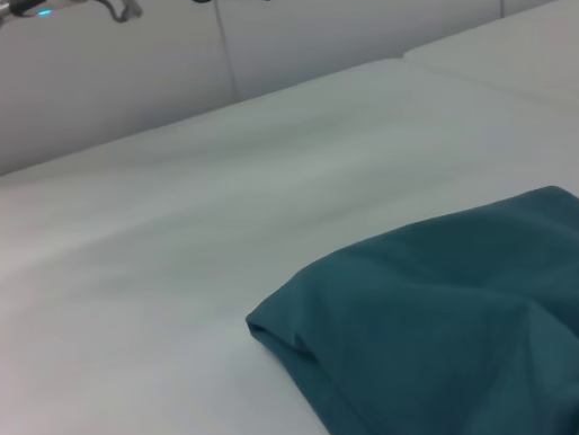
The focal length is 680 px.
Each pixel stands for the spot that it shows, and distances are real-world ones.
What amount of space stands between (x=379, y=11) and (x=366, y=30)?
3.1 cm

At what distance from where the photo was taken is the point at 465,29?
40.26 inches

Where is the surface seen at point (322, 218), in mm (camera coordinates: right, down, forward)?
(27, 0, 552)

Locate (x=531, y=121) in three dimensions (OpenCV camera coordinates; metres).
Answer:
(0.227, -0.090, 0.643)

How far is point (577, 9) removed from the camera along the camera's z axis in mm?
965

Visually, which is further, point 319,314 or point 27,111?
point 27,111

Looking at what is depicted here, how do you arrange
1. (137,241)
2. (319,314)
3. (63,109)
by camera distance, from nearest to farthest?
(319,314)
(137,241)
(63,109)

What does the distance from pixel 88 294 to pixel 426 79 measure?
491 mm

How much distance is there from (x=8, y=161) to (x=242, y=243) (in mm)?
461

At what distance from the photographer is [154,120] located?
0.919 m

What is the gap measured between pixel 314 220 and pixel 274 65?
0.454m

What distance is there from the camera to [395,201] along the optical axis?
552 mm

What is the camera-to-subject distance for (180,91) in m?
0.919

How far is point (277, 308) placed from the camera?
0.399 meters

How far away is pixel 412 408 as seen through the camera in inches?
11.81

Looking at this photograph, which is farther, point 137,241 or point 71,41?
point 71,41

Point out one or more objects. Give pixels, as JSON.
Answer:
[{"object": "shirt", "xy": [468, 347]}]

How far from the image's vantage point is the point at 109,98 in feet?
2.923
